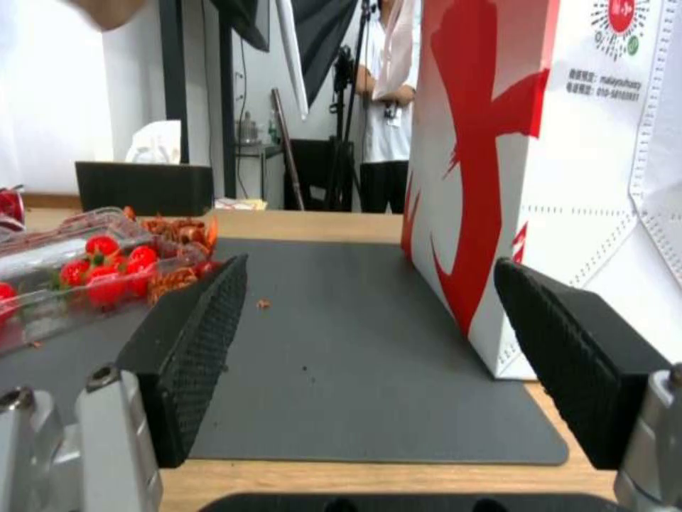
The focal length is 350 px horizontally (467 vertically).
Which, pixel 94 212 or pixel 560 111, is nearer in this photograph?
pixel 560 111

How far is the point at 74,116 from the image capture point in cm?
70.9

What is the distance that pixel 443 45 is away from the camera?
0.315 metres

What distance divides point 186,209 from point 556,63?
66.2cm

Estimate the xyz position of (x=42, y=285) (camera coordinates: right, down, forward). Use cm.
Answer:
(-29.3, 2.0, 33.5)

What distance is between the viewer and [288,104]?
103.76 inches

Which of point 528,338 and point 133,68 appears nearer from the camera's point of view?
point 528,338

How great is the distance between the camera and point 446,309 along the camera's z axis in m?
0.353

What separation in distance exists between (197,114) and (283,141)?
1476mm

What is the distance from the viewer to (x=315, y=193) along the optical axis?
9.082ft

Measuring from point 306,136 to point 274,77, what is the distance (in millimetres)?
397

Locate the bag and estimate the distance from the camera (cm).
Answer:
(512, 143), 23.0 cm

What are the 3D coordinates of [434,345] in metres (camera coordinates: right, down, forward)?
(0.077, 0.055, 0.294)

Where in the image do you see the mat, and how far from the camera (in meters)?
(342, 342), 0.296 meters

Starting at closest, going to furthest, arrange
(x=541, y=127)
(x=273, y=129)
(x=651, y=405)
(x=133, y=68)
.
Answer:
1. (x=651, y=405)
2. (x=541, y=127)
3. (x=133, y=68)
4. (x=273, y=129)

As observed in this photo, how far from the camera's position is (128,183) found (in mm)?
671

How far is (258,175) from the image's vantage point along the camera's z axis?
6.071ft

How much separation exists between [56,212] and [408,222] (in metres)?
0.697

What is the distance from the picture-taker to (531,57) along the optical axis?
21.5 centimetres
